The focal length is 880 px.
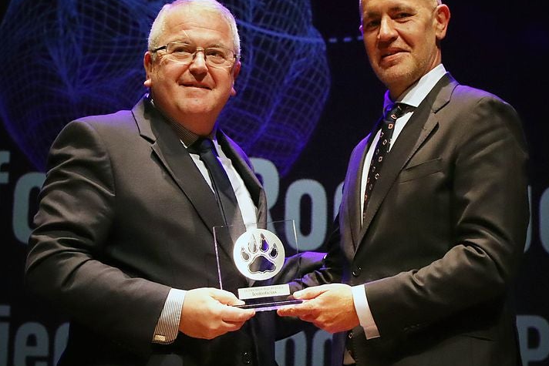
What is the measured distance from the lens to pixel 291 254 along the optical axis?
235 centimetres

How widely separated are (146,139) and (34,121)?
7.24 ft

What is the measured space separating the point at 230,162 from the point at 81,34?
6.87 ft

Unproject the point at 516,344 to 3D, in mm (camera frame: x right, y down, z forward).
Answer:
(647, 431, 2297)

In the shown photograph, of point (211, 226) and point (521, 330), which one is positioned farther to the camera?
point (521, 330)

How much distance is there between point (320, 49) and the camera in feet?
14.7

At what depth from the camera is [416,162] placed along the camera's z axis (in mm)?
2338

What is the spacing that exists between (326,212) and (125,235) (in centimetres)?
216

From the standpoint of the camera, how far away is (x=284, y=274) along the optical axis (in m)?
2.50

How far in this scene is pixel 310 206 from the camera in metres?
4.40

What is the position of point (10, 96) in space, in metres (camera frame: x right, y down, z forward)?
(-1.29, -0.42, 4.46)

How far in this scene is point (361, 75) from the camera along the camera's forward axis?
449 centimetres

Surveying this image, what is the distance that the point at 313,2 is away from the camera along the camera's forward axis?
4.52 m

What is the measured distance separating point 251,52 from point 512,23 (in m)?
1.35

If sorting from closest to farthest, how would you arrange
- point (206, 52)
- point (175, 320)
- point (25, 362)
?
1. point (175, 320)
2. point (206, 52)
3. point (25, 362)

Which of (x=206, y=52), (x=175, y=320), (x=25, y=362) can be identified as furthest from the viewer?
(x=25, y=362)

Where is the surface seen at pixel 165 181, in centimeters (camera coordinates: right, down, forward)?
(-29, 0, 236)

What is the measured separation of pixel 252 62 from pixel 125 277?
2412 millimetres

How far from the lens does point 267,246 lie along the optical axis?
229 centimetres

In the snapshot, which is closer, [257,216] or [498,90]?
[257,216]

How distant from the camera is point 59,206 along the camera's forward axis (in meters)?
2.28

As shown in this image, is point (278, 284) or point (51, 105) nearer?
point (278, 284)

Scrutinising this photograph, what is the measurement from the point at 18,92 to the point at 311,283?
2342mm
